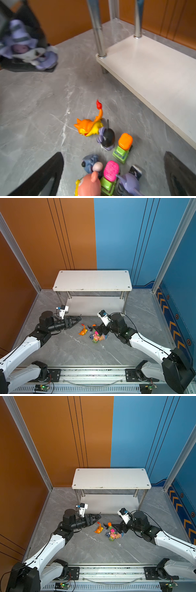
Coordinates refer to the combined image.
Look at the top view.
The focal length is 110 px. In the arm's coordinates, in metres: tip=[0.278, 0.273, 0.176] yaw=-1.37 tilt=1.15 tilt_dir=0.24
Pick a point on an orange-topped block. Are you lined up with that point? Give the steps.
Orange-topped block: at (122, 147)
Going straight down, the gripper lands at: (118, 174)
Offset right in the image ≈ 0.010 m
Offset up in the image ≈ 0.043 m
Image right, in the arm's axes = (cos(yaw), sin(yaw)) = (cos(-1.37), sin(-1.37)) = (0.199, -0.980)
Image up, in the arm's axes = (-sin(yaw), cos(yaw)) = (0.980, 0.199)
Move = offset right × image right + offset up × image up = 0.010 × (0.199, -0.980) + 0.043 × (0.980, 0.199) = (0.044, -0.001) m
Target = tip + move = (0.278, 0.273) + (0.044, -0.001) = (0.322, 0.272) m
Distance to move = √(0.044² + (-0.001)²) = 0.044 m
Lined up (within 0.02 m)? 0.044 ≥ 0.02, so no
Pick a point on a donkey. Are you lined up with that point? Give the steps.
Donkey: at (90, 163)
Going straight down, the gripper lands at: (118, 174)
Offset right in the image ≈ -0.054 m
Offset up in the image ≈ 0.017 m
Image right, in the arm's axes = (cos(yaw), sin(yaw)) = (cos(-1.37), sin(-1.37)) = (0.199, -0.980)
Image up, in the arm's axes = (-sin(yaw), cos(yaw)) = (0.980, 0.199)
Move = offset right × image right + offset up × image up = -0.054 × (0.199, -0.980) + 0.017 × (0.980, 0.199) = (0.006, 0.056) m
Target = tip + move = (0.278, 0.273) + (0.006, 0.056) = (0.284, 0.329) m
Distance to move = √(0.006² + 0.056²) = 0.056 m
Lined up (within 0.02 m)? 0.056 ≥ 0.02, so no
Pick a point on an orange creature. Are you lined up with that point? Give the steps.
Orange creature: at (88, 126)
Going straight down, the gripper lands at: (118, 174)
Offset right in the image ≈ -0.064 m
Offset up in the image ≈ 0.086 m
Image right, in the arm's axes = (cos(yaw), sin(yaw)) = (cos(-1.37), sin(-1.37)) = (0.199, -0.980)
Image up, in the arm's axes = (-sin(yaw), cos(yaw)) = (0.980, 0.199)
Move = offset right × image right + offset up × image up = -0.064 × (0.199, -0.980) + 0.086 × (0.980, 0.199) = (0.072, 0.080) m
Target = tip + move = (0.278, 0.273) + (0.072, 0.080) = (0.350, 0.353) m
Distance to move = √(0.072² + 0.080²) = 0.108 m
Lined up (within 0.02 m)? 0.108 ≥ 0.02, so no
